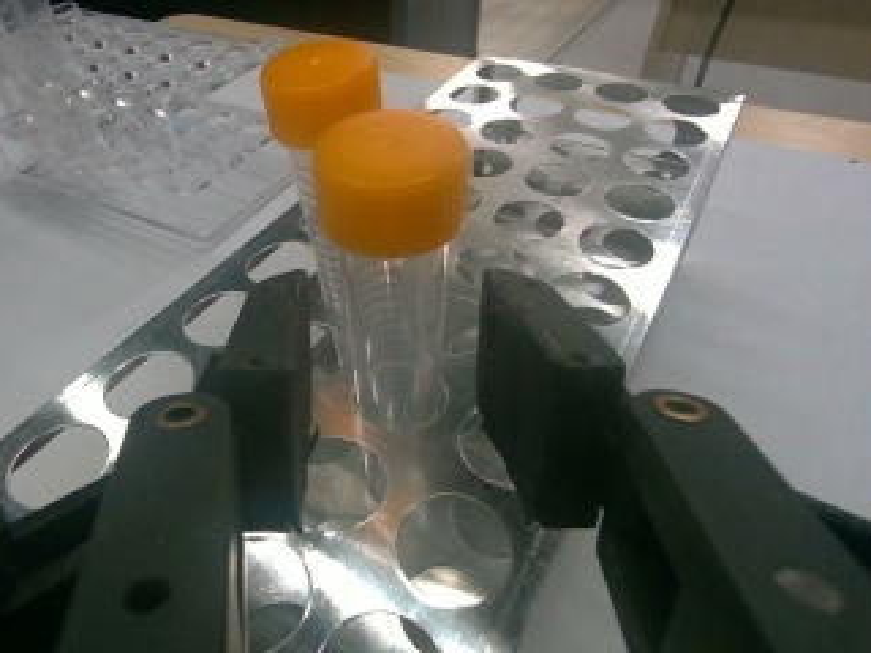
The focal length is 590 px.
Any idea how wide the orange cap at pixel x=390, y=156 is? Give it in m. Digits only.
0.019

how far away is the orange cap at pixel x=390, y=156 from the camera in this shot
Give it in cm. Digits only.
7.6

